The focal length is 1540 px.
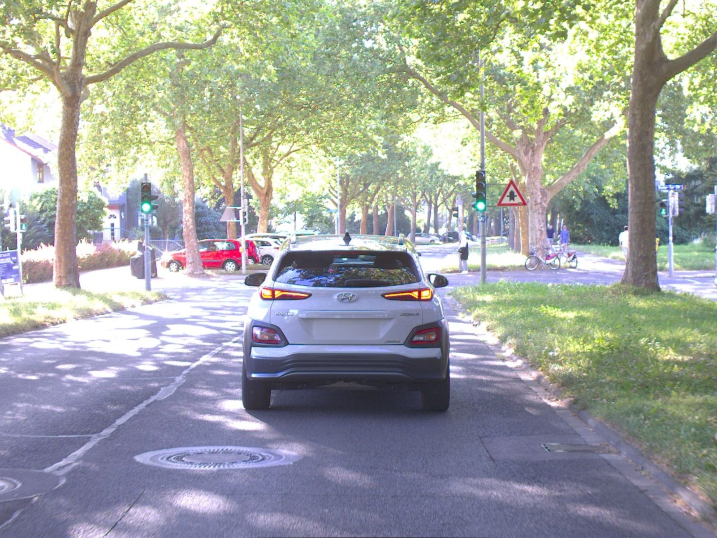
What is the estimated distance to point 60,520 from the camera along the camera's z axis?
8.55 metres

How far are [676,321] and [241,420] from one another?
11.9 metres

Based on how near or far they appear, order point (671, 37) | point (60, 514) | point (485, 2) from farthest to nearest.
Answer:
point (485, 2), point (671, 37), point (60, 514)

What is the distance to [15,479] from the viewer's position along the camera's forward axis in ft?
32.4

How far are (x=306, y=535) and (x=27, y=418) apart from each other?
5.81 meters

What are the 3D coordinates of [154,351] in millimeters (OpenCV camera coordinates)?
(-2763, 1109, 20826)

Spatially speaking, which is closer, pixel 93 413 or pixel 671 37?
pixel 93 413

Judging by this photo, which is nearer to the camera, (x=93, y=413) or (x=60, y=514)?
(x=60, y=514)

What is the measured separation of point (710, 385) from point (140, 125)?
5110 centimetres

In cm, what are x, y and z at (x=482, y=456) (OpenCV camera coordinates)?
(89, 133, 1101)

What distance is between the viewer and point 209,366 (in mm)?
18339

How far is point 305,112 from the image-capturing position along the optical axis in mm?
70157

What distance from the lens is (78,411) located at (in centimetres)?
1391

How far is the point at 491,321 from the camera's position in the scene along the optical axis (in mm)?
26763

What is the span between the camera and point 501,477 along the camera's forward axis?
10176 millimetres

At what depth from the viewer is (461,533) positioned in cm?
816

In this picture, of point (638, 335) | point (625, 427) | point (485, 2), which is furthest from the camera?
point (485, 2)

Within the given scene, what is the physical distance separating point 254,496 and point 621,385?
6037mm

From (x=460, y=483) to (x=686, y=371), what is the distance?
5.45 metres

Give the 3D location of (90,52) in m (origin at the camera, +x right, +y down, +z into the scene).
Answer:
(-7.27, -5.83, 41.70)

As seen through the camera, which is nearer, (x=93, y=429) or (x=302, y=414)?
(x=93, y=429)

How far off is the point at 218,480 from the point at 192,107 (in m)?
49.6

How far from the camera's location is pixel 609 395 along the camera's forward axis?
13.5 m
